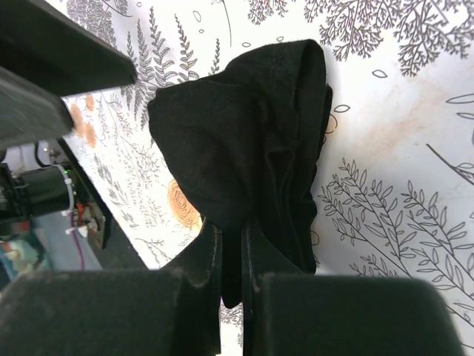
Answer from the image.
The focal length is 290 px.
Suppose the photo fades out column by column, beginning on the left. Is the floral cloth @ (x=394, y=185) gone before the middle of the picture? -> no
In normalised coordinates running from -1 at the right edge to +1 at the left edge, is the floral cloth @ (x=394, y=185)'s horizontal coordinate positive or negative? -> negative
